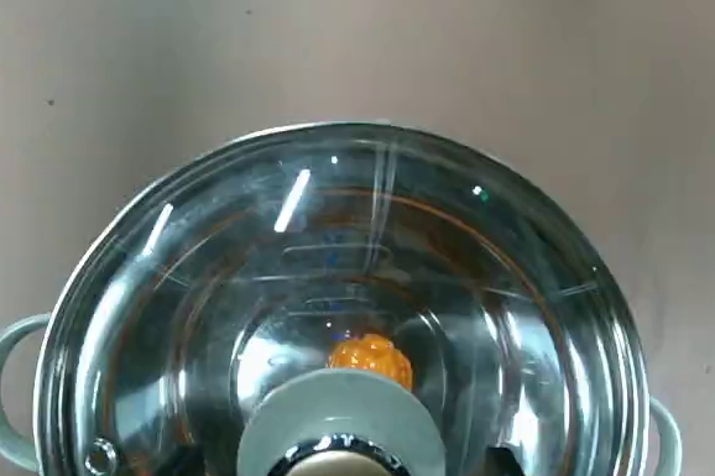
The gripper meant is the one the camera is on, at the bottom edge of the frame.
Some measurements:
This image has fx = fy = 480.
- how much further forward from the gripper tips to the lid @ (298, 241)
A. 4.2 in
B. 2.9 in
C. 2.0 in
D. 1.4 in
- B.
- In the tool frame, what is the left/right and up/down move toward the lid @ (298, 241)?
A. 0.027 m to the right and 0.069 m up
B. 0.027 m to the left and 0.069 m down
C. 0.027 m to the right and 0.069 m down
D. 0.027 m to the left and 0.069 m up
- D.
